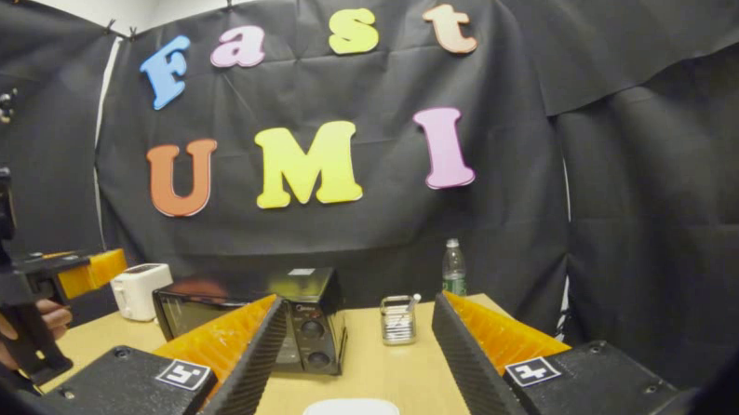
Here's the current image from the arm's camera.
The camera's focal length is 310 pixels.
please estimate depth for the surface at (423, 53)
Somewhere near 989 millimeters.
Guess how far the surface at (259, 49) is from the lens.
It's about 1004 millimeters away.
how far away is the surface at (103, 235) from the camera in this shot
Roughly 917 millimeters from the viewpoint.
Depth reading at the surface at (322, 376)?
It's 480 millimeters away.
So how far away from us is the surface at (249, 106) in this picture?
It's 1004 millimeters away.
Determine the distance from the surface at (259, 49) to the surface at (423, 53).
They're about 668 millimeters apart.
